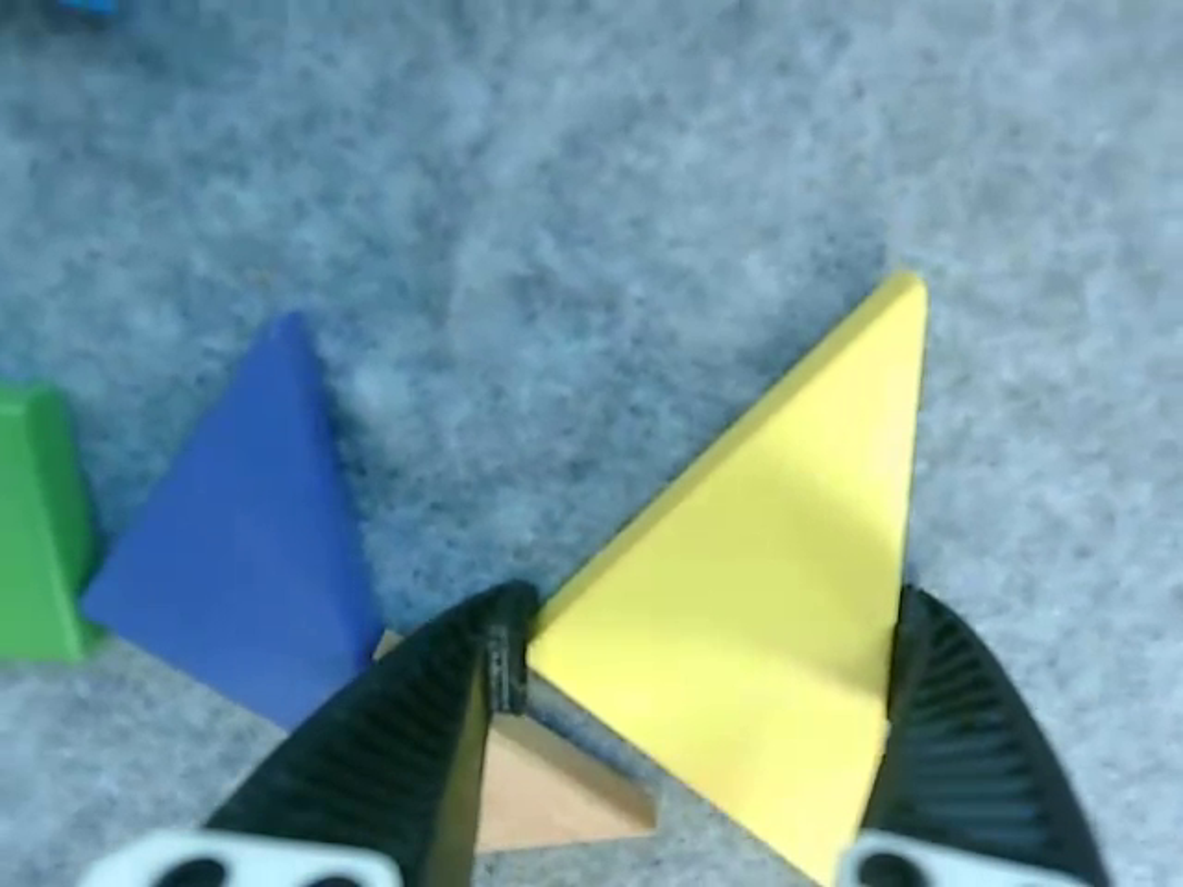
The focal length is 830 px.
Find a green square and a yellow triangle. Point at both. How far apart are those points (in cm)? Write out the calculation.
Green square: pixel (37, 534), depth ~ 10.3 cm
Yellow triangle: pixel (756, 649), depth ~ 10.9 cm
Offset in the image plane ~ 9.1 cm
Depth offset = 10.9 - 10.3 = 0.6 cm
Straight-line distance = sqrt(offset in the image plane**2 + depth offset**2) = sqrt(9.1**2 + 0.6**2) = 9.1 cm
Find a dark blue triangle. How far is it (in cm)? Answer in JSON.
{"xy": [241, 534], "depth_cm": 10.1}
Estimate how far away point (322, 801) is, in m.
0.079
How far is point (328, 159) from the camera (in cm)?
9.4
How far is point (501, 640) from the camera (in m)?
0.104
